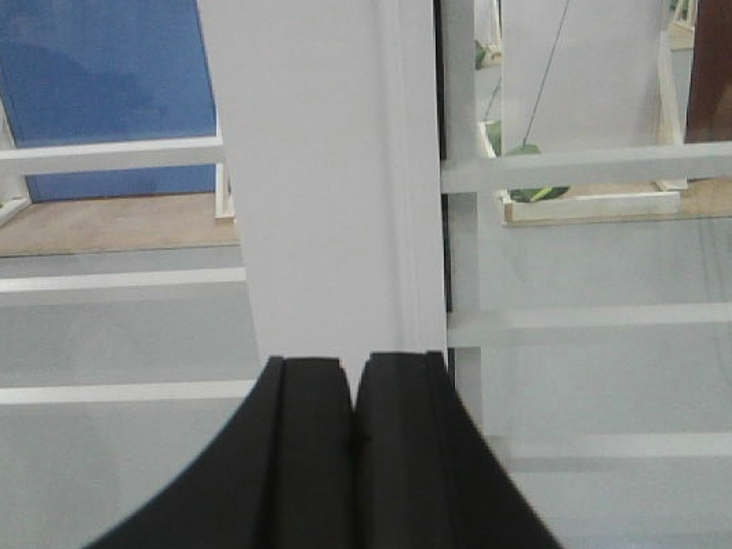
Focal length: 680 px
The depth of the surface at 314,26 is 0.255 m.
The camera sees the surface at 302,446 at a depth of 0.093 m.
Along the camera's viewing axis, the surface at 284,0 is 0.248 m out.
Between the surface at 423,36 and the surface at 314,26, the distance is 0.042 m.
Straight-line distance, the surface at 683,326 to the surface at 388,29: 0.185 m.
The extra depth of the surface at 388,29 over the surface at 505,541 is 0.181 m.
